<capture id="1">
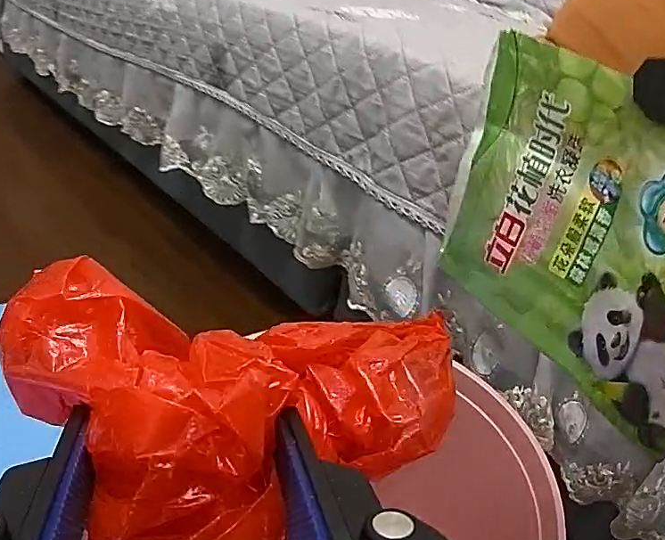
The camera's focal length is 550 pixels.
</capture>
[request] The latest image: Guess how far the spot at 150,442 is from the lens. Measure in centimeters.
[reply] 8.9 centimeters.
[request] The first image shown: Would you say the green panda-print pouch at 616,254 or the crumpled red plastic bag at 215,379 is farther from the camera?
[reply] The green panda-print pouch.
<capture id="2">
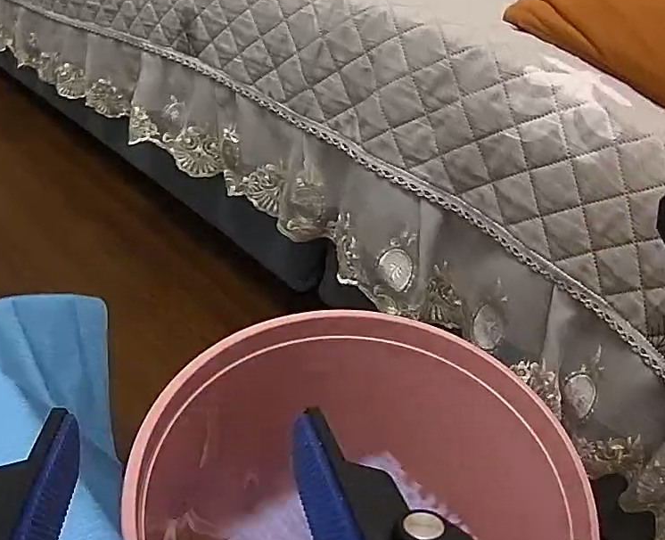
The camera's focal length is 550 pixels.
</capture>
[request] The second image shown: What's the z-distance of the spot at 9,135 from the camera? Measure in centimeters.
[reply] 94.5 centimeters.
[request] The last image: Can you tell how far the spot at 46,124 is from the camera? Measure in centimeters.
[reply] 99.7 centimeters.
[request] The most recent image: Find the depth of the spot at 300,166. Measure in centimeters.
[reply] 55.6 centimeters.
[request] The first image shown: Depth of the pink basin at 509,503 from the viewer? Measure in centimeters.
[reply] 31.5 centimeters.
